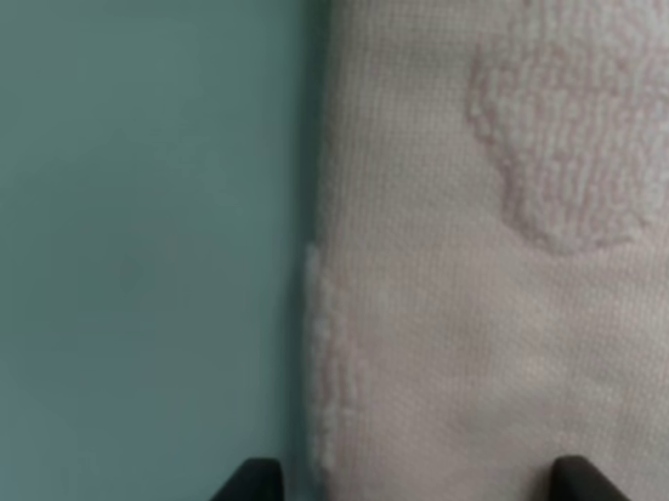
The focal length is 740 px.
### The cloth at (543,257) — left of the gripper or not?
No.

